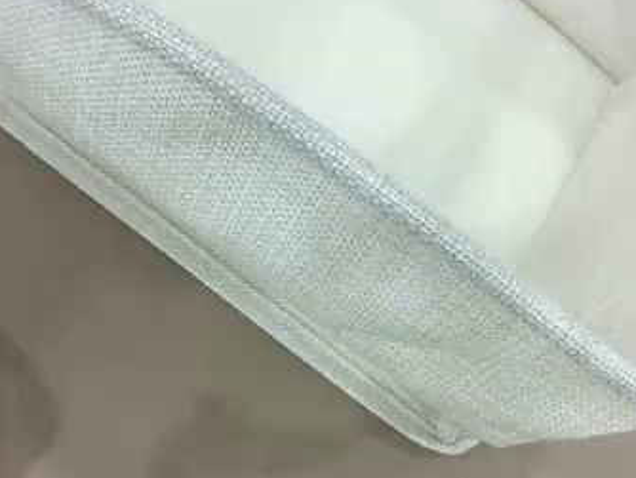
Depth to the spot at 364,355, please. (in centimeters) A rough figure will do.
21
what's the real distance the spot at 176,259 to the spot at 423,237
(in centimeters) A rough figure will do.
13
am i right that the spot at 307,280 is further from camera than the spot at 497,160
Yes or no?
no
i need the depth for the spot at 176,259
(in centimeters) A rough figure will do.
25
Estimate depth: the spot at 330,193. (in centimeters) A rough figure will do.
14
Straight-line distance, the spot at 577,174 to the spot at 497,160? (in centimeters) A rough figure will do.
4
